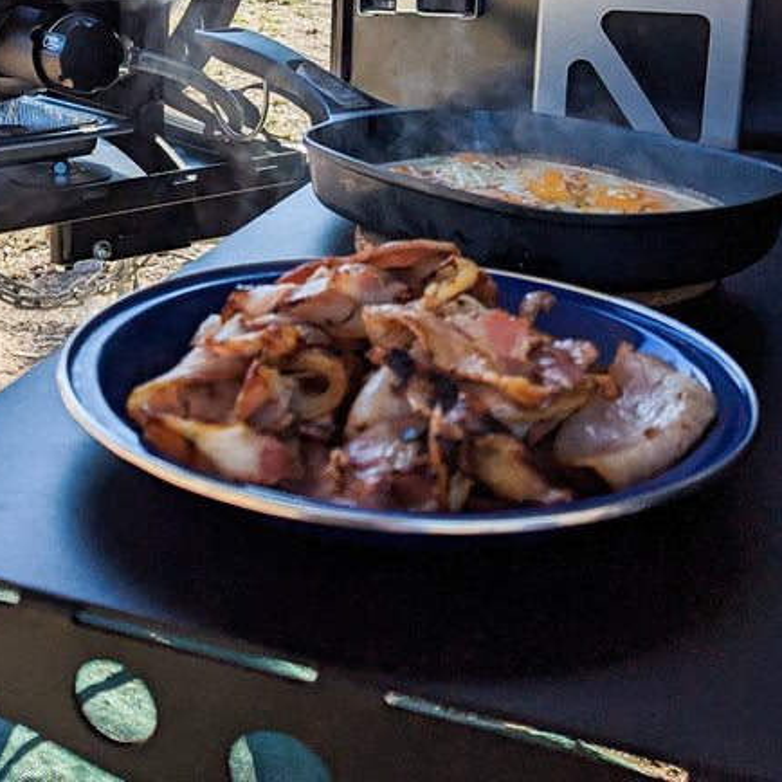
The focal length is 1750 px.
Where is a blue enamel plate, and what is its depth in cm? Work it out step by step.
Position in the image: (577, 312)
Edges: (58, 377), (755, 420)
Span in the image = √((755 − 58)² + (420 − 377)²) = 698 px
Actual span ≈ 26.5 cm
Distance = focal length × actual span ÷ span in the image = 1750 × 26.5 ÷ 698 = 66.4 cm
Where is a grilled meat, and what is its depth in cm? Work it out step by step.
Position in the image: (409, 393)
Edges: (139, 388), (712, 415)
Span in the image = √((712 − 139)² + (415 − 388)²) = 574 px
Actual span ≈ 20.2 cm
Distance = focal length × actual span ÷ span in the image = 1750 × 20.2 ÷ 574 = 61.6 cm
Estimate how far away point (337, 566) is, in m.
0.61
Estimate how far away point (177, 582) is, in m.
0.60
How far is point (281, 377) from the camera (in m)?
0.62
